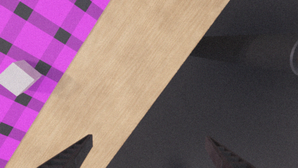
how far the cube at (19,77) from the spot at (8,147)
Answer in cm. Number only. 13.5
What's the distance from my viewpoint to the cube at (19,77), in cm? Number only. 24.3
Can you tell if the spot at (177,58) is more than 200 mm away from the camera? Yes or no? Yes.
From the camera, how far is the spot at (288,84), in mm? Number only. 1625
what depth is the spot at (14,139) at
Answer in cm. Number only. 29.2
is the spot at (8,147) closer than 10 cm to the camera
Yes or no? No.
